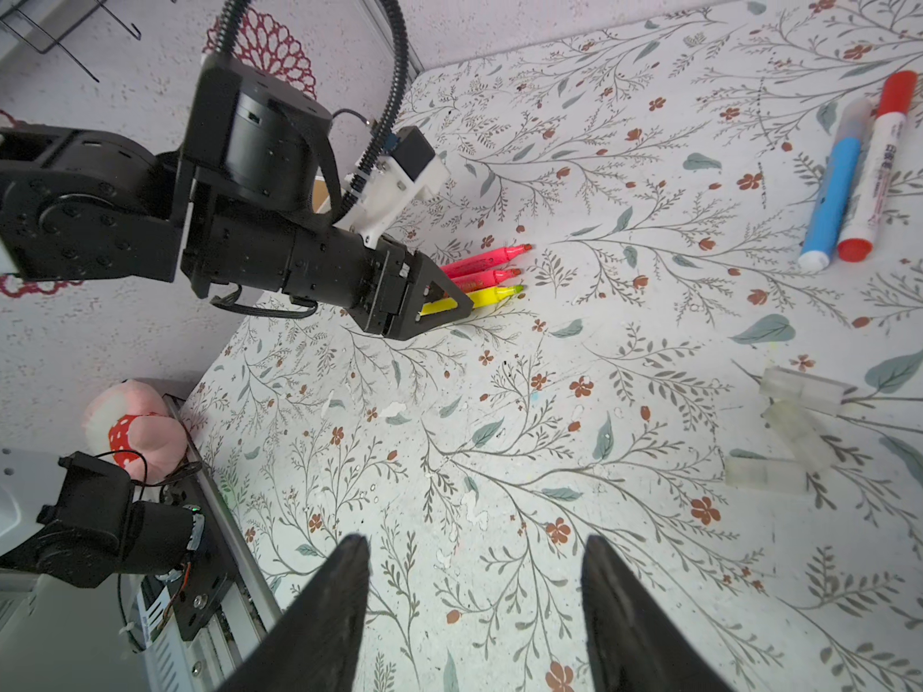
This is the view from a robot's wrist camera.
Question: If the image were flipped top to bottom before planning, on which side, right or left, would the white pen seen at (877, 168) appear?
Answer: Right

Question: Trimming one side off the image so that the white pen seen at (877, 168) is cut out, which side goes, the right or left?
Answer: Right

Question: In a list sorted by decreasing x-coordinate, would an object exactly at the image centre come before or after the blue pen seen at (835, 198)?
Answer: After

